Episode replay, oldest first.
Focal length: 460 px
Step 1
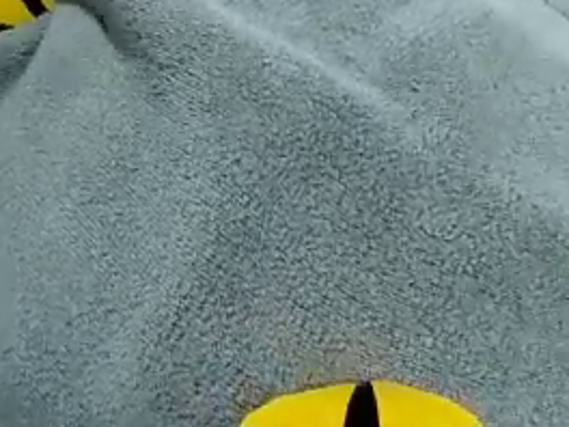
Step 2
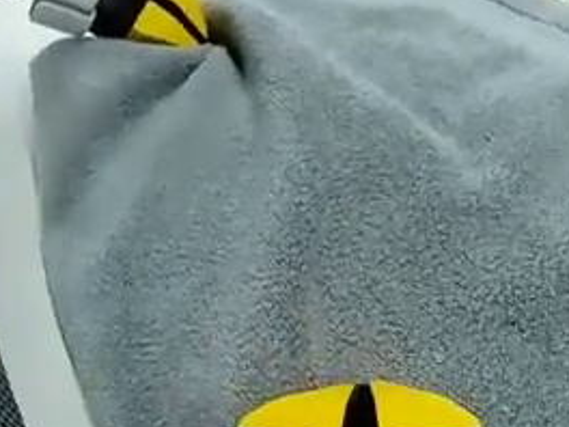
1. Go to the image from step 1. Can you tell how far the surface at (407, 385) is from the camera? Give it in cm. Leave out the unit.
12.0
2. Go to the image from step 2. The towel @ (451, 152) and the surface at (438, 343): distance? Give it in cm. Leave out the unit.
7.8
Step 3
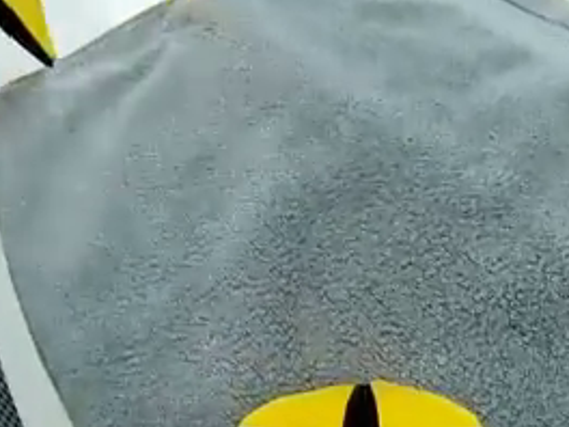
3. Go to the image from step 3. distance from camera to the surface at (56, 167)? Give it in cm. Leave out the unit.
19.3
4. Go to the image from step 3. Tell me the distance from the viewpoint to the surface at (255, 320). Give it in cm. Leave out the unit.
14.0
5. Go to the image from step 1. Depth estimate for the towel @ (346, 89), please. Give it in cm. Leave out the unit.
15.6
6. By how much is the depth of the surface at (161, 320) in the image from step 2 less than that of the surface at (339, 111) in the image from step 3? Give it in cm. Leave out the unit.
5.0
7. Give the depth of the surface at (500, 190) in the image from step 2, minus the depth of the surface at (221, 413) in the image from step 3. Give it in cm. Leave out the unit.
2.7
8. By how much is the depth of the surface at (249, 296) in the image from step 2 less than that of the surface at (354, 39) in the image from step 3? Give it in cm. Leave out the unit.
7.9
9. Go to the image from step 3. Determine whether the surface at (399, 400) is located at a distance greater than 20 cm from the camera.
no
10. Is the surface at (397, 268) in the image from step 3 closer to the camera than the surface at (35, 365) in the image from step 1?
no
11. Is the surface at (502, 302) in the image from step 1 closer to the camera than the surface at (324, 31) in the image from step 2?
yes
